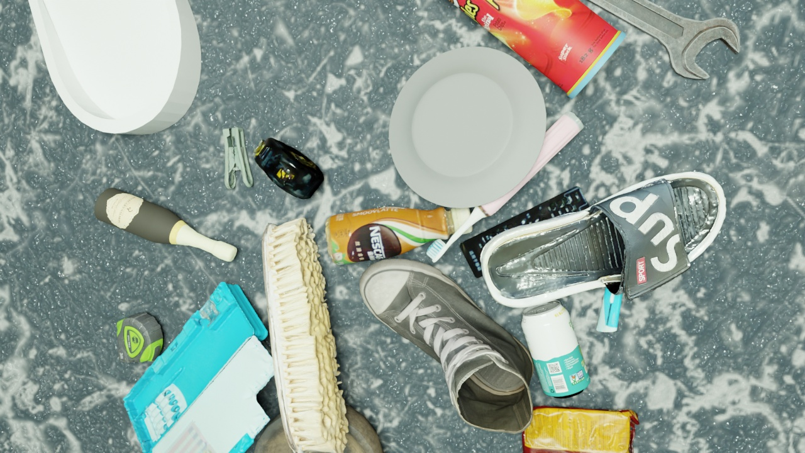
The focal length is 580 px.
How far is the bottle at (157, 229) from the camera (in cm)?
72.8
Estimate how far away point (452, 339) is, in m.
0.591
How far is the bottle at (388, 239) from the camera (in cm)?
67.0
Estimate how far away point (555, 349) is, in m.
0.629
